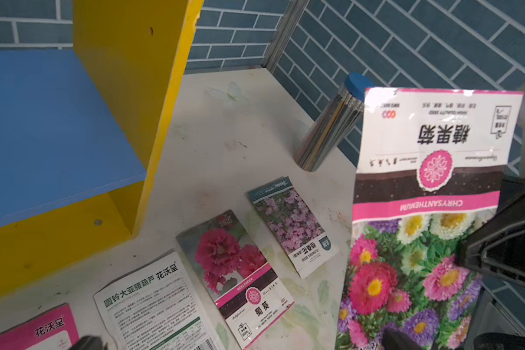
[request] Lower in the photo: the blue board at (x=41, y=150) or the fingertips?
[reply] the fingertips
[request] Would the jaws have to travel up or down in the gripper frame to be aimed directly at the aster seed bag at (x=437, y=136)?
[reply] up
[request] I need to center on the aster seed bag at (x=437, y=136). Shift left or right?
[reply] right
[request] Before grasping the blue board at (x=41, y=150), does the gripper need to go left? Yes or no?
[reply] yes
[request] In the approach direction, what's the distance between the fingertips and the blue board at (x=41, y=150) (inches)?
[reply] 7.6 in
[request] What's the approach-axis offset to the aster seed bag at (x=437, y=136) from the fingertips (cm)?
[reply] 8.7 cm
